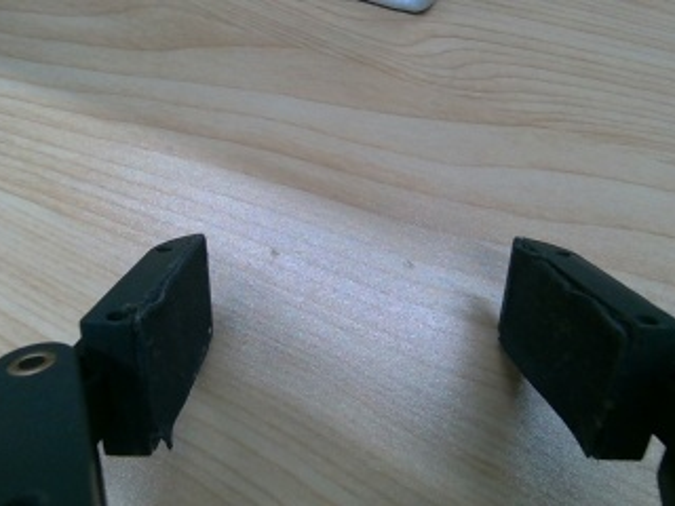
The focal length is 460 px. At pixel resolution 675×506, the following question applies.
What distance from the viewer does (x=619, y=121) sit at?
0.461 ft

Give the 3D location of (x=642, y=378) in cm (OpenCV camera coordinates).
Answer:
(4.2, 1.8, 6.5)

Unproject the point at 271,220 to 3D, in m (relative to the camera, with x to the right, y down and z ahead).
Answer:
(-0.017, -0.008, 0.119)

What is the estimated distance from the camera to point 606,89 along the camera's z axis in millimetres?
147

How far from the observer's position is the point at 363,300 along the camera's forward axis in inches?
4.29

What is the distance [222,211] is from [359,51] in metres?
0.07

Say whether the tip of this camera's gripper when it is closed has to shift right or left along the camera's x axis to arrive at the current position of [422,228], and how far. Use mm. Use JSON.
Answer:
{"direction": "right", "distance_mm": 17}

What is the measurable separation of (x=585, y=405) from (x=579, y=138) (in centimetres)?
9.3

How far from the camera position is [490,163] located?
131 millimetres

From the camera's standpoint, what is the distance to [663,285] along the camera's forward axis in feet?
0.38

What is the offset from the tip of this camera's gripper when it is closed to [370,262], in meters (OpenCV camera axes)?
(0.004, -0.004, 0.001)

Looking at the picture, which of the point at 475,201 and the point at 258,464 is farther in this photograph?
the point at 475,201

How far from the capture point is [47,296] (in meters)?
0.11

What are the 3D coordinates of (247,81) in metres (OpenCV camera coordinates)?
(-0.028, -0.054, 0.143)

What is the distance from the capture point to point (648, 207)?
126 millimetres

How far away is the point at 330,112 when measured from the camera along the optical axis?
13.8cm

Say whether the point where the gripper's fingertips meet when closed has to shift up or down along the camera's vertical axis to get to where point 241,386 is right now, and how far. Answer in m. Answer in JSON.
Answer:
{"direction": "down", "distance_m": 0.022}

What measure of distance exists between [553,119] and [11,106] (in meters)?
0.16

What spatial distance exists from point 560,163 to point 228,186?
0.09m

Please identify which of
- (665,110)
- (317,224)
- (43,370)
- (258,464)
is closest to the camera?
(43,370)

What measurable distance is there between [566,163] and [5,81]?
17.2 centimetres

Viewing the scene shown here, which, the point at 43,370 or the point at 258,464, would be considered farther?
the point at 258,464

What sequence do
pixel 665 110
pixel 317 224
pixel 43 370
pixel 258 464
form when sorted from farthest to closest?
pixel 665 110 → pixel 317 224 → pixel 258 464 → pixel 43 370

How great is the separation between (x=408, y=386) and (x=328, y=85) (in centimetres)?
9.4

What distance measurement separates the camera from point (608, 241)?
120mm

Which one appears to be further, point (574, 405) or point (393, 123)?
point (393, 123)

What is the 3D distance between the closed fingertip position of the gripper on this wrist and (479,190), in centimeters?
4.3
